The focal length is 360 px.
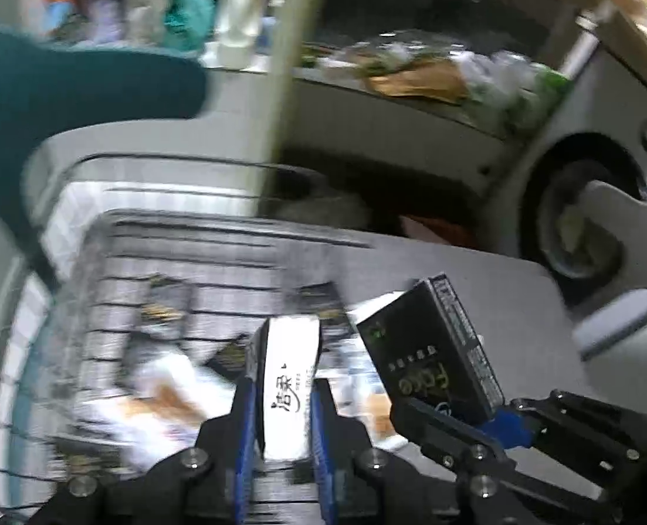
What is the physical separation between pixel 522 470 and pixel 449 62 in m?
0.966

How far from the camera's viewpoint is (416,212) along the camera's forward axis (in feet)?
3.580

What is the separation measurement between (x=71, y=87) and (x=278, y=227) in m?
0.258

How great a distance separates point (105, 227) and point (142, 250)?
5.6 cm

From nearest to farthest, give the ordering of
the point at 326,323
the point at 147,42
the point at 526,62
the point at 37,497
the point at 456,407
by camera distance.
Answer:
the point at 456,407 < the point at 37,497 < the point at 326,323 < the point at 147,42 < the point at 526,62

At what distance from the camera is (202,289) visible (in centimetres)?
32.9

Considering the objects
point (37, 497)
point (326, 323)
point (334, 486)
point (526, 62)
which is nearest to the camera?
point (334, 486)

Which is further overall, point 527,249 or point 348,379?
point 527,249

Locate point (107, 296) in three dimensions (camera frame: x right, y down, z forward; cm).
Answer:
(-20.1, 2.9, 29.5)

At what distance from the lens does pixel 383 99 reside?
0.845 meters

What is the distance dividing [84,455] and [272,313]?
21.4 cm

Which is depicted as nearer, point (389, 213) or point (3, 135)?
point (3, 135)

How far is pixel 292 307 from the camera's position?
346mm

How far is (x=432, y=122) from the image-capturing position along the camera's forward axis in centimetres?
90.2

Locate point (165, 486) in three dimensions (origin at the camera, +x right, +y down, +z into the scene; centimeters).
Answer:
(-3.3, 4.8, 6.1)

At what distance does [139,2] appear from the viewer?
1.838ft

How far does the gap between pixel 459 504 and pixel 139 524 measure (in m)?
0.071

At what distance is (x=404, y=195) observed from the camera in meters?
1.097

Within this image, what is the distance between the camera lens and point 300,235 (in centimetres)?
39.9

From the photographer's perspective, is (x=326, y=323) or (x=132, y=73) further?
(x=326, y=323)

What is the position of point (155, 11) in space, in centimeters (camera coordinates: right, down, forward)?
(-33.7, -56.2, 58.6)

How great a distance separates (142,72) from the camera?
23.6 centimetres

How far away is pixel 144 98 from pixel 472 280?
0.418 m
